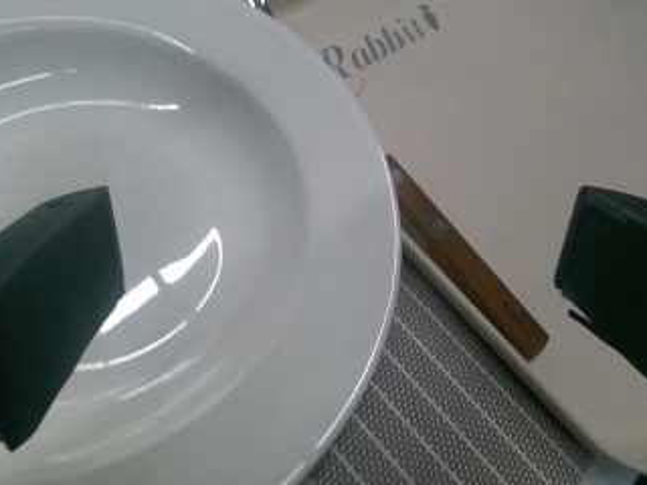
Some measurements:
Input: Now find how far the surface at 577,346 is from the plate at pixel 146,203. Answer in m. Tell me briefly.
Output: Around 0.180 m.
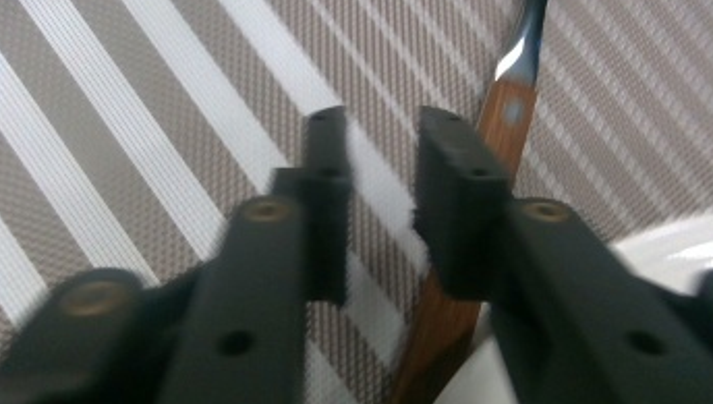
Input: Now find how far the surface at 320,148 is from the wooden-handled steel fork at pixel 442,336. Answer in m. Tell me briefly.
Output: Around 0.056 m.
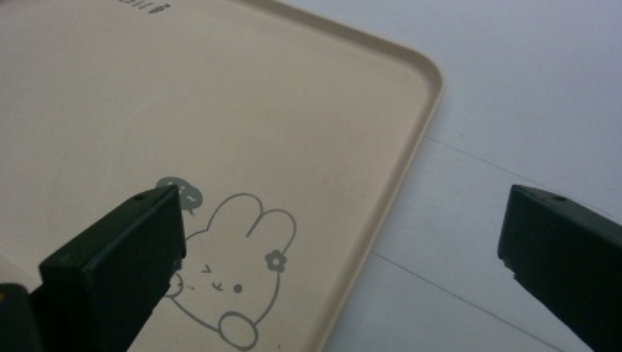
Input: Now find how far the rabbit drawing at pixel 235,270 is from the surface at 605,311. Answer in m. Tell me briefly.
Output: Around 0.148 m.
